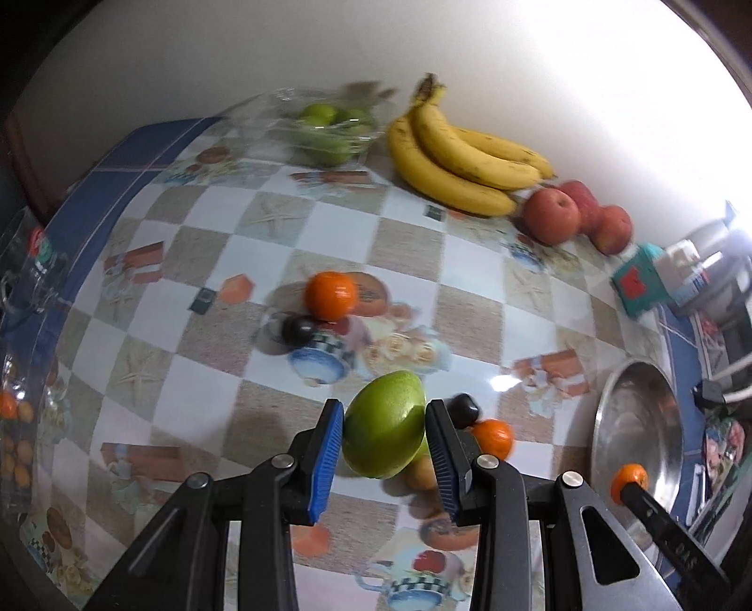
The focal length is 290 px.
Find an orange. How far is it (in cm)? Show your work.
Pixel: (330, 291)
Edges: (305, 291), (357, 301)
Size in pixels = √((357 − 305)² + (301 − 291)²) = 53 px
True size ≈ 3.9 cm
Depth = focal length × true size ÷ size in pixels = 290 × 3.9 ÷ 53 = 21.3 cm
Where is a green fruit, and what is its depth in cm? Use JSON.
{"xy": [385, 421], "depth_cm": 11.0}
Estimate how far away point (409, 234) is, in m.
0.270
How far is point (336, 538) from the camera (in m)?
0.162
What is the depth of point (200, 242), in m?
0.232
